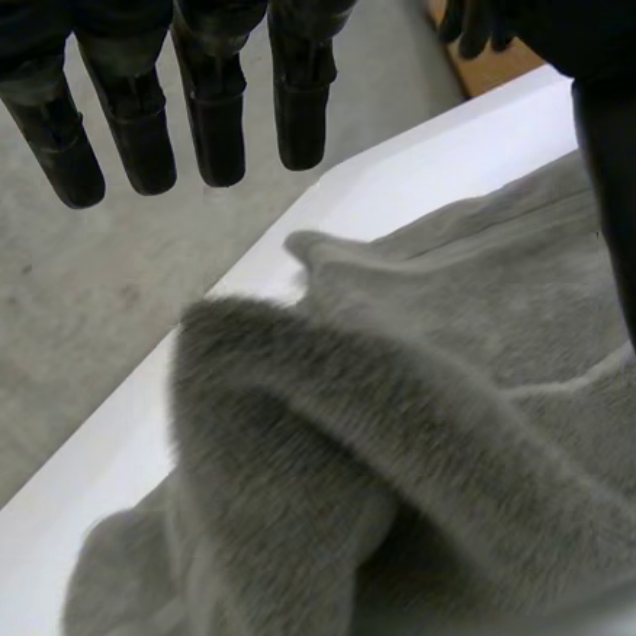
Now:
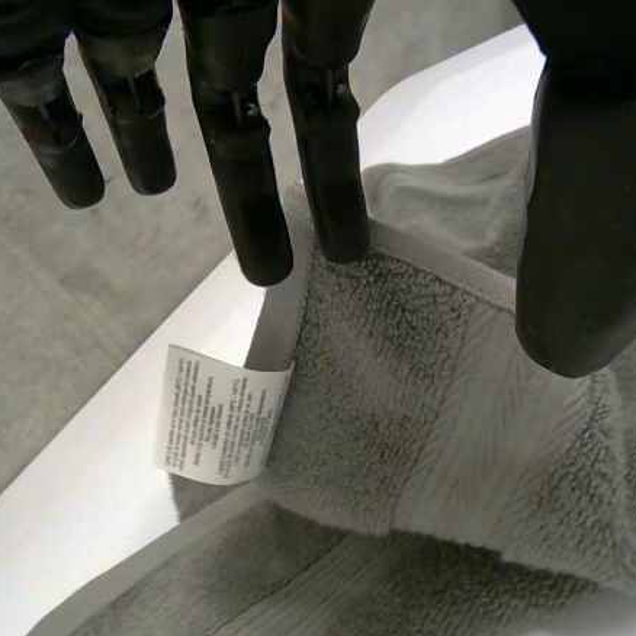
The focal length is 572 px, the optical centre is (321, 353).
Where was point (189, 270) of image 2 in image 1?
[118, 359]
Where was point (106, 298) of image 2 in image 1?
[24, 393]
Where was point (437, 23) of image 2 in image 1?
[369, 113]
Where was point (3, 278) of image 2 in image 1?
out of view
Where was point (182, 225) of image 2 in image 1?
[110, 313]
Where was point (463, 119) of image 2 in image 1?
[394, 200]
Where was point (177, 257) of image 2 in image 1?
[105, 346]
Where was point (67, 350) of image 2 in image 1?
out of view
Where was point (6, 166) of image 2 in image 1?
out of view
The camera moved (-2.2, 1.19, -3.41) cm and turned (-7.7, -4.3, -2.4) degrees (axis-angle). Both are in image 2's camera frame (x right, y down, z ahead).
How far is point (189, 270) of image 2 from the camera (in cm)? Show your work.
Match in image 1: (118, 359)
Lens distortion: small
With the camera's turn undone = (118, 359) rotated by (7.7, 4.3, 2.4) degrees = (165, 275)
Disparity in x = 165 − 189 = -24 px
Pixels from centre = 165 − 321 = -156 px
Depth = (focal length × move right − pixels from centre × move ahead) / disparity = (572 × (-2.2) − (-156) × (-3.41)) / (-24) = (-1258.4 − 531.96) / (-24) = -1790.36 / (-24) = 74.6 cm
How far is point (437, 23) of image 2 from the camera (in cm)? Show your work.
Match in image 1: (369, 113)
Lens distortion: small
With the camera's turn undone = (369, 113) rotated by (7.7, 4.3, 2.4) degrees = (430, 17)
Disparity in x = 430 − 437 = -7 px, too small to triangulate
Depth by eye ≈ 105.4 cm
